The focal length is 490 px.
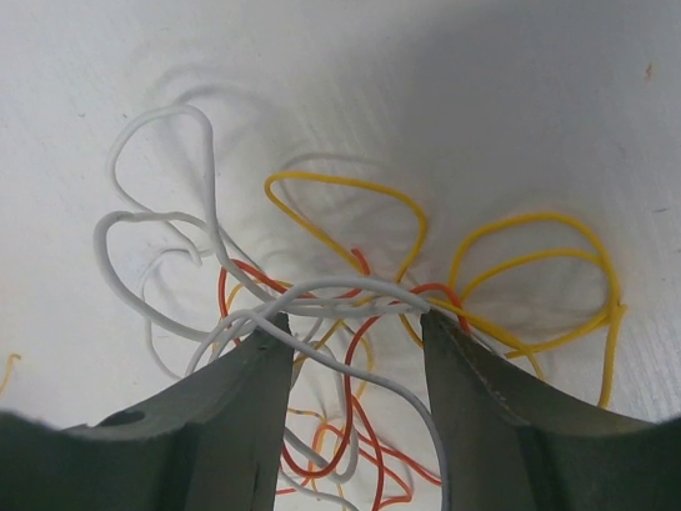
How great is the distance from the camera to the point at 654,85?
0.096m

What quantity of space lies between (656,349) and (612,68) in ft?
0.234

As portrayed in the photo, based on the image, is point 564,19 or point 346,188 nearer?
point 564,19

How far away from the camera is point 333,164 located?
14.3cm

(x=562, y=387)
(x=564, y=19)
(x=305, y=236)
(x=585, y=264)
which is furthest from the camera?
(x=305, y=236)

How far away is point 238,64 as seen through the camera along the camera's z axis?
14.3 cm

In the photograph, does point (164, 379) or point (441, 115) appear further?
point (164, 379)

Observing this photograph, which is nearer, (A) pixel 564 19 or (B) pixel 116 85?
(A) pixel 564 19

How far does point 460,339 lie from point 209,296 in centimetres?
12.3

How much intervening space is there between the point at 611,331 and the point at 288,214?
102mm

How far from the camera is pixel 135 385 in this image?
280mm

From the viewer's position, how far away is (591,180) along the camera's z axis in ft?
0.362

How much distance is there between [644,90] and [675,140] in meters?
0.012

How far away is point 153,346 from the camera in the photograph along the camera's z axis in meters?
0.248

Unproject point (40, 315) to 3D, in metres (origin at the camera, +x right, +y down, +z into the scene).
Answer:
(-0.179, 0.036, 0.295)

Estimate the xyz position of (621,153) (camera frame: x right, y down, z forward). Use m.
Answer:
(0.062, -0.023, 0.105)

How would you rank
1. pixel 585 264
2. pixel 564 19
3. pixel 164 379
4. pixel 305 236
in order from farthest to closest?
pixel 164 379 > pixel 305 236 > pixel 585 264 > pixel 564 19

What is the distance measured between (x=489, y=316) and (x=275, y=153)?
0.081 metres

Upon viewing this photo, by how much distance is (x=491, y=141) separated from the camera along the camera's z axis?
118mm

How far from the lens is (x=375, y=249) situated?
15.1cm

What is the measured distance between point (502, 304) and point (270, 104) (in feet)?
0.292

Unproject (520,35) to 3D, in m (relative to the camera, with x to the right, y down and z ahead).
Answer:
(0.039, -0.048, 0.104)

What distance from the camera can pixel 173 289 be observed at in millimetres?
215
